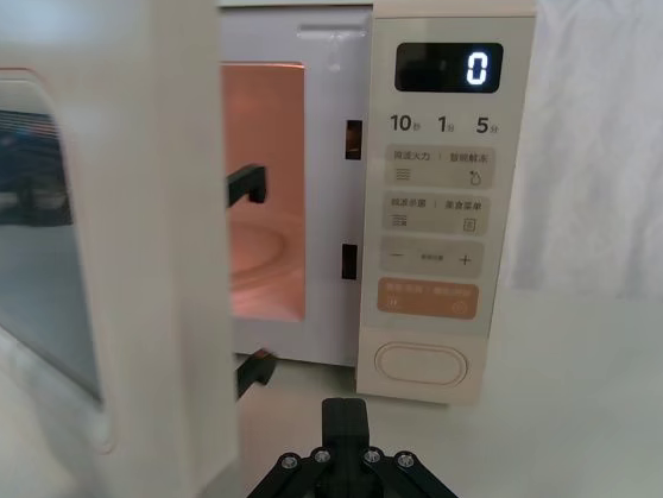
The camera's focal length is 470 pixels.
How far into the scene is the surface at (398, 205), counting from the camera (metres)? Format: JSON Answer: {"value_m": 0.264}
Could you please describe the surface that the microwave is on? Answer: A plain, pale surface
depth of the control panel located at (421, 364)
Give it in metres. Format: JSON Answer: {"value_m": 0.296}
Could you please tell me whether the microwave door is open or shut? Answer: The microwave door is open.
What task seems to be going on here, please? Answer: A robot or hand-held gripper seems to be opening or closing a microwave's door.
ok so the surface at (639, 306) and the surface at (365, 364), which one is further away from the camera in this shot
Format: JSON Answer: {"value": "surface at (639, 306)"}
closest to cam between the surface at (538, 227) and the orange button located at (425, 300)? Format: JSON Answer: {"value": "orange button located at (425, 300)"}
